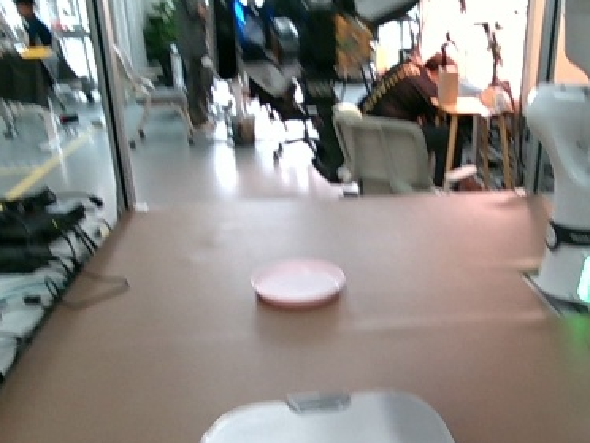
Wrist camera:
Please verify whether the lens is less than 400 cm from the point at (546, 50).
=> Yes.
